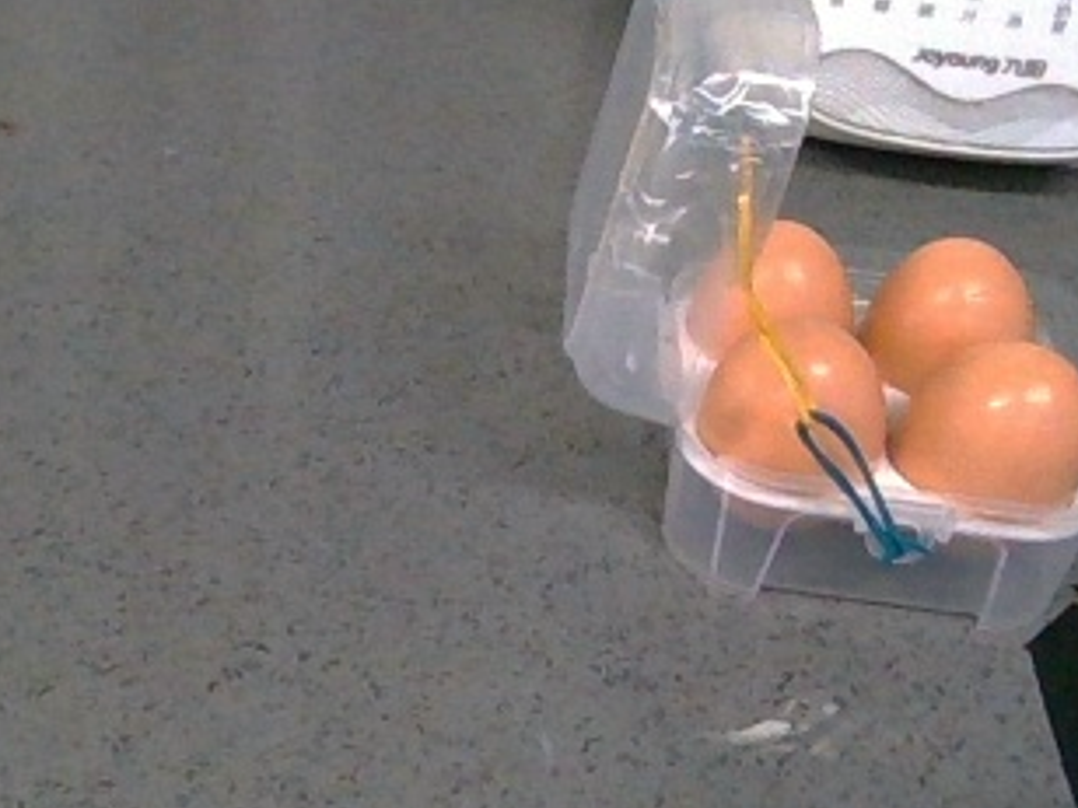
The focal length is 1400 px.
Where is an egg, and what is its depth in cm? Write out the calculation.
Location: (999, 428)
Edges: (986, 498), (1005, 345)
Span in pixels = √((1005 - 986)² + (498 - 345)²) = 154 px
Real span ≈ 3.6 cm
Depth = focal length × real span / span in pixels = 1400 × 3.6 / 154 = 32.7 cm
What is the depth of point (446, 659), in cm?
30.9
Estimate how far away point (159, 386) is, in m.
0.39
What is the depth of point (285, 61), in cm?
61.2
